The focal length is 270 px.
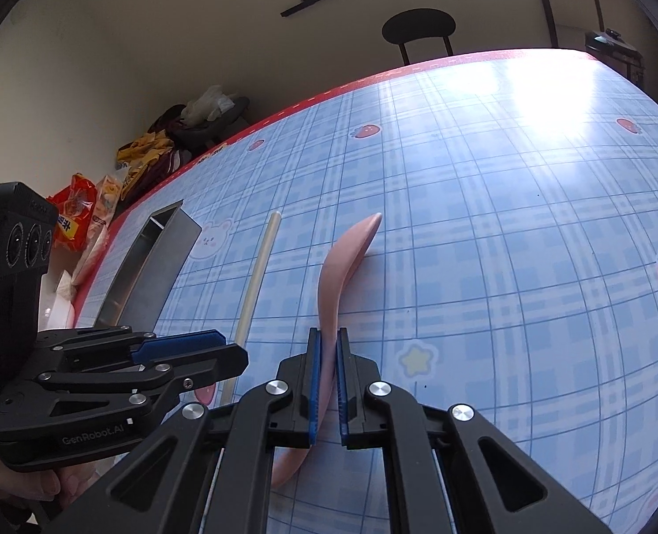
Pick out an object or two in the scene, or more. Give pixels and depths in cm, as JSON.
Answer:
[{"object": "tablecloth", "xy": [482, 219], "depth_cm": 13.1}, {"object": "tray", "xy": [147, 276], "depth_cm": 21.4}, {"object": "pink spoon", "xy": [337, 273], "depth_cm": 12.0}]

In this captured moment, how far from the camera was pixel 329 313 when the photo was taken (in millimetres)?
117

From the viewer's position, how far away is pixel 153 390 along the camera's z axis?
3.32 inches

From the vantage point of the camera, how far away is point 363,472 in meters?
0.09

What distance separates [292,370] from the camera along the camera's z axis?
0.301 ft

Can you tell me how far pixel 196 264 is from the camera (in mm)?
241

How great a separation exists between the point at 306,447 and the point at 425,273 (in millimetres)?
98

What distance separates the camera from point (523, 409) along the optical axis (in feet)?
0.25

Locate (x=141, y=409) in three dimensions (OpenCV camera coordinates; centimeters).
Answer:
(-6.5, 4.9, 6.8)

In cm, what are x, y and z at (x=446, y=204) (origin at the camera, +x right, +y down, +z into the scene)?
(7.0, -3.7, 14.8)

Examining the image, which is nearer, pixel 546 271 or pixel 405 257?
pixel 546 271

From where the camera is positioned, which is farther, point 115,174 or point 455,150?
point 115,174

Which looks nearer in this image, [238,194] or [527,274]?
[527,274]

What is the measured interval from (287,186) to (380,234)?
0.12 meters

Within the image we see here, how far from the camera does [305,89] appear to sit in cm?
94.2

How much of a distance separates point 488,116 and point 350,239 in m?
0.17

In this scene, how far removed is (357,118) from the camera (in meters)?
0.26

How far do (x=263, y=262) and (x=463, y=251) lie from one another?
133mm
